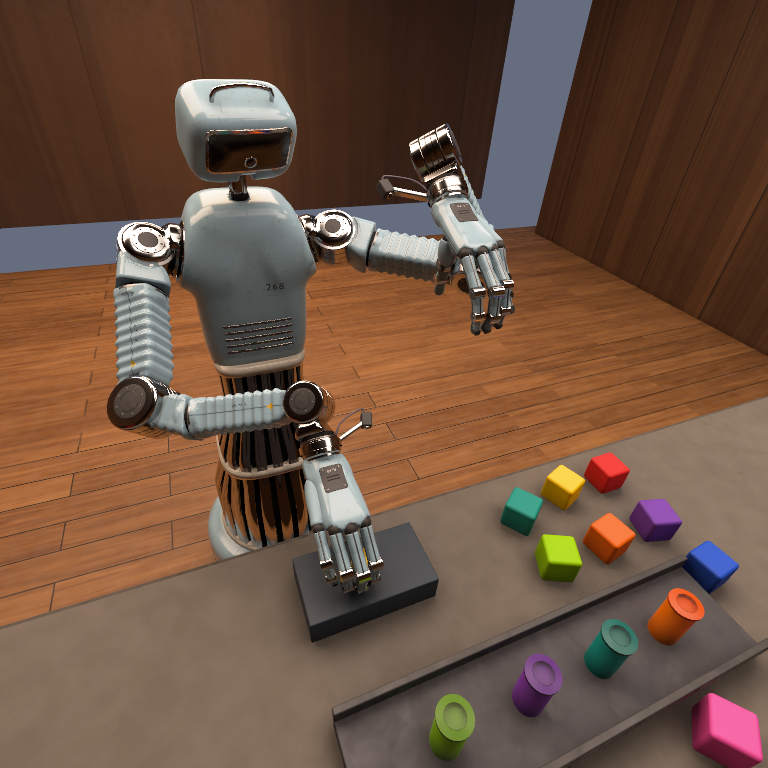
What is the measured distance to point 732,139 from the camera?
294.0 cm

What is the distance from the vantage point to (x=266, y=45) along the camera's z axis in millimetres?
4094

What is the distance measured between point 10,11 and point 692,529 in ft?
17.138

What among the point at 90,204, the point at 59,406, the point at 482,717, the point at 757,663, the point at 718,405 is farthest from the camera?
the point at 90,204

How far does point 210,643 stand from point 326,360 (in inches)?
82.99

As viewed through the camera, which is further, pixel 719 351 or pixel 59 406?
pixel 719 351

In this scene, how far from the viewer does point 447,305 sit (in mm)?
3344

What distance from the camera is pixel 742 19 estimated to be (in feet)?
9.091

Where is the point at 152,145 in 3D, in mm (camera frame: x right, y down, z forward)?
(-2139, -2203, 4199)

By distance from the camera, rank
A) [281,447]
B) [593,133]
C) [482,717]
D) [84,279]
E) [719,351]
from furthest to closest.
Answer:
1. [593,133]
2. [84,279]
3. [719,351]
4. [281,447]
5. [482,717]

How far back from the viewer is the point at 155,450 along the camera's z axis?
80.46 inches

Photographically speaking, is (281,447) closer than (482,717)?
No

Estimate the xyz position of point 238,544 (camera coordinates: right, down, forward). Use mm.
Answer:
(-453, 500, 1416)

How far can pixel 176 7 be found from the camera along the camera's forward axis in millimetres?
3731

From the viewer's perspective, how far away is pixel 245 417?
0.702m

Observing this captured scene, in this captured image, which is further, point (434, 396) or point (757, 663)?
point (434, 396)

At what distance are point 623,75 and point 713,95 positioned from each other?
2.663ft

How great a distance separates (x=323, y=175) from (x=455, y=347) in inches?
121.23

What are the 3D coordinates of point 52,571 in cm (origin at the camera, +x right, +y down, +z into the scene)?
(-114.4, 64.7, 156.8)

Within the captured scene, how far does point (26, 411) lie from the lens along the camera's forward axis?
7.237 feet

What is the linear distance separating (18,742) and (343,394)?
6.369 ft

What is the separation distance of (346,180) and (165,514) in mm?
4301

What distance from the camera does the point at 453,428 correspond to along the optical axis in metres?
2.263
